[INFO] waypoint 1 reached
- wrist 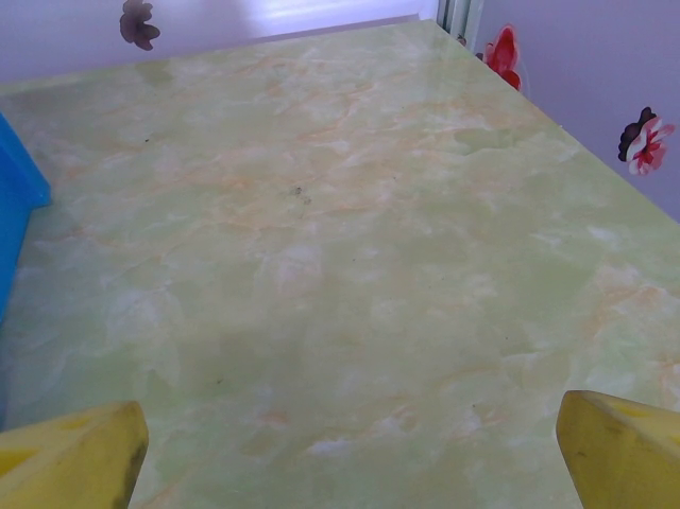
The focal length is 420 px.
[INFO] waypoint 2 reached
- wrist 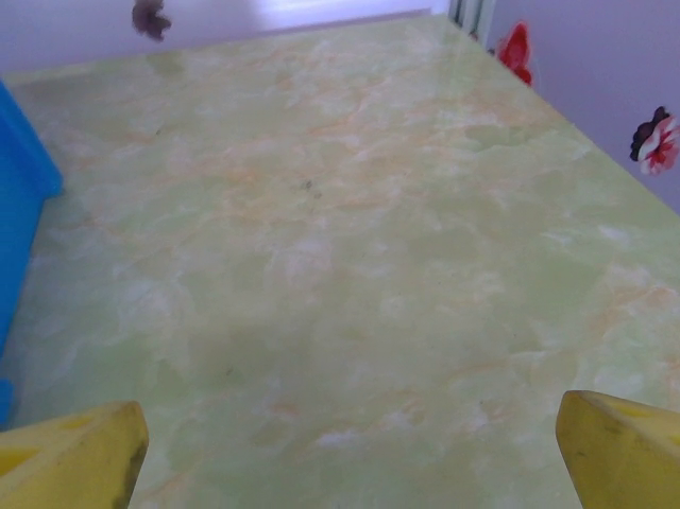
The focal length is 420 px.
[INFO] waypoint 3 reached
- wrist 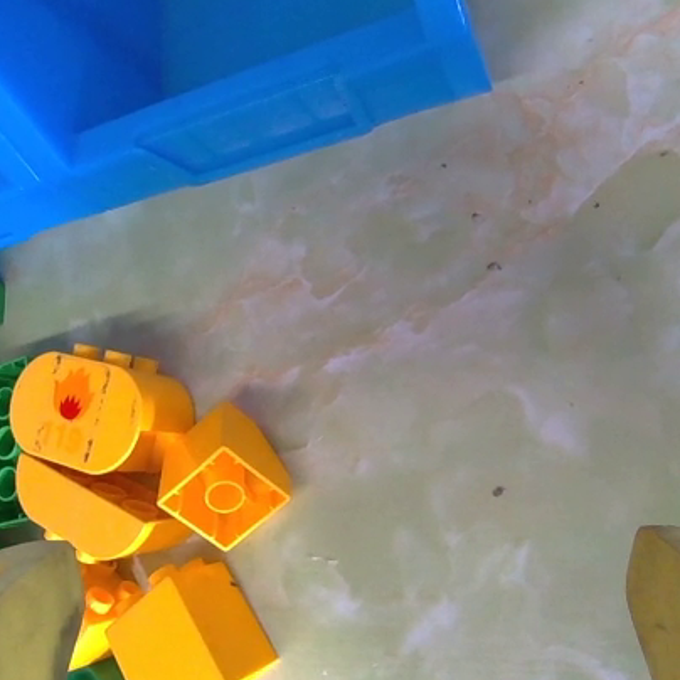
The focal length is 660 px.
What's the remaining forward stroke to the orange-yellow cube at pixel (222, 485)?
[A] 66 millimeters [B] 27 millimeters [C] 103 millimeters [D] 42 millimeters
[C]

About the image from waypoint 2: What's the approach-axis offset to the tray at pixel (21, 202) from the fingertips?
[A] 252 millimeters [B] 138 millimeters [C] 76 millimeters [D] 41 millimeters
[B]

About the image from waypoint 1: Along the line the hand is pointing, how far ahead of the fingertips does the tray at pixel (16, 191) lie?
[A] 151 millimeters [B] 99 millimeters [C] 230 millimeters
[A]

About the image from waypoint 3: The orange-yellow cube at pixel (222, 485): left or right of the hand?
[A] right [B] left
[B]

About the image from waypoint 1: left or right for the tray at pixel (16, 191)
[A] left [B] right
[A]

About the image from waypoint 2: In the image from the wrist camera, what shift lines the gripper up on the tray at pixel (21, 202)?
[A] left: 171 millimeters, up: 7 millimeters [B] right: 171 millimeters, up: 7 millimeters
[A]

